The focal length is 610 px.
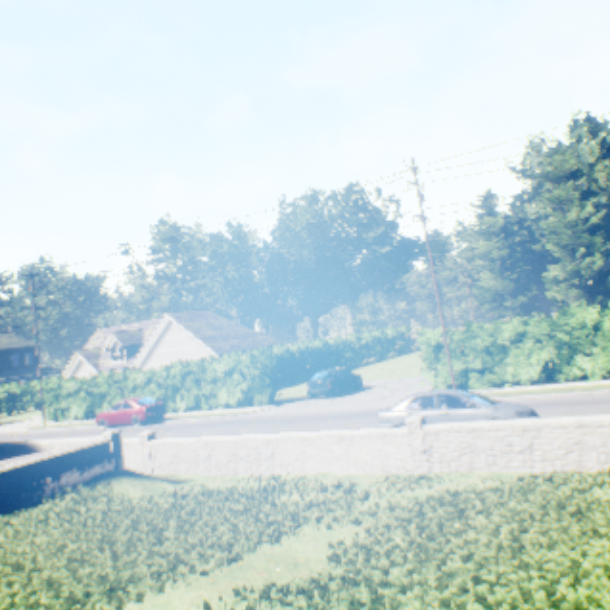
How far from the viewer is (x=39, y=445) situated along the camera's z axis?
20990mm

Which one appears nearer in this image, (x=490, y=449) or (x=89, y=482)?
(x=490, y=449)

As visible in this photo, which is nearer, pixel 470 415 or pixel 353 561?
pixel 353 561

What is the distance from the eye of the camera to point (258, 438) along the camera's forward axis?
19443 mm

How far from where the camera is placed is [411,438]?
16.9 metres

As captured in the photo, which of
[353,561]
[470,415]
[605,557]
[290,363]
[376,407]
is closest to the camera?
[605,557]

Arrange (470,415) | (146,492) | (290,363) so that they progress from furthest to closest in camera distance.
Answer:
(290,363) > (470,415) > (146,492)

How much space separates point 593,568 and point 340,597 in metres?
3.04

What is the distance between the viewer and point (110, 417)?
129 ft

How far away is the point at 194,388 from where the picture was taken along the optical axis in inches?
1630

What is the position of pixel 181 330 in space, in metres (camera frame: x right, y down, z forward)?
(-11.33, 2.31, 55.05)

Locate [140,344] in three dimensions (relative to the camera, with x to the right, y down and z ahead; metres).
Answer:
(-16.27, 3.83, 59.79)

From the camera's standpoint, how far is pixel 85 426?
137 feet

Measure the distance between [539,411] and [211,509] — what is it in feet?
48.0

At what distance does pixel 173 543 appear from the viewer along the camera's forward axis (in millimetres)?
10470

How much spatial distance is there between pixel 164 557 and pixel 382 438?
8868 millimetres

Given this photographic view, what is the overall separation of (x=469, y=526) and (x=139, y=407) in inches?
1216

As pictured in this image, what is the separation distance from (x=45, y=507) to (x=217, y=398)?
25311 mm

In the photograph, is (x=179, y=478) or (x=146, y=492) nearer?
(x=146, y=492)

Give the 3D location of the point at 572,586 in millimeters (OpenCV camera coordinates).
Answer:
(2890, 3051, 7226)

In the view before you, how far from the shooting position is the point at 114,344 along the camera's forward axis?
196 ft

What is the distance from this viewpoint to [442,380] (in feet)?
108

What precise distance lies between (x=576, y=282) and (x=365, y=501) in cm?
7364
